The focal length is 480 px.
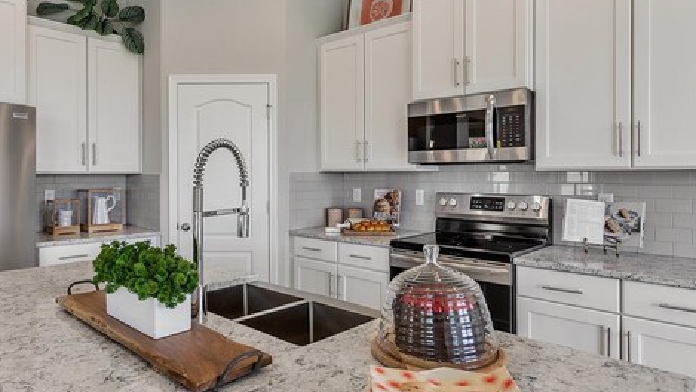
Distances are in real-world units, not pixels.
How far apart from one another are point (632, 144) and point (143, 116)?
337cm

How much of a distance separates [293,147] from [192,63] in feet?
3.31

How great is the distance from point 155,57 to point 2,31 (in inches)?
40.8

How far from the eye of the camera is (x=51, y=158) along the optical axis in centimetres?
333

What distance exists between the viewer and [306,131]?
386 centimetres

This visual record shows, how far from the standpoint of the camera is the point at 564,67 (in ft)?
8.82

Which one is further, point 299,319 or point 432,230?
point 432,230

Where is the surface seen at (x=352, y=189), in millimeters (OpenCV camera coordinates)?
(30, -56, 4133)

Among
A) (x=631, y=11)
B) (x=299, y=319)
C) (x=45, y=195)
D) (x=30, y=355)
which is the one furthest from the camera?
(x=45, y=195)

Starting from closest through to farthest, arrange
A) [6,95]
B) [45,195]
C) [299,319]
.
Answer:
[299,319] → [6,95] → [45,195]

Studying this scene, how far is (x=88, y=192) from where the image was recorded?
362 centimetres

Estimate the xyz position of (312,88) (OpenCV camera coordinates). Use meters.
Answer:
(-0.30, -0.87, 3.91)

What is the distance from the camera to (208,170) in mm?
3600

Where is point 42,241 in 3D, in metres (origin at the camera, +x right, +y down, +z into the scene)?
(-2.06, 0.31, 3.06)

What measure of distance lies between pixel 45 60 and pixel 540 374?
12.0 ft

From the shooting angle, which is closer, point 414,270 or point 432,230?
point 414,270

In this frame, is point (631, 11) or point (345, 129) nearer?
point (631, 11)

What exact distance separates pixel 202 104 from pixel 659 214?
3006 millimetres

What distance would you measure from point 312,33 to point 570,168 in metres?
2.24

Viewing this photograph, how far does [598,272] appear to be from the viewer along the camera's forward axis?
2.30 metres

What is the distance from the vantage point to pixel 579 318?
235cm

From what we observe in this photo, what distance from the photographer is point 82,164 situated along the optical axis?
11.5 feet

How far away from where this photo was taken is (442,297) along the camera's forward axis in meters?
1.03
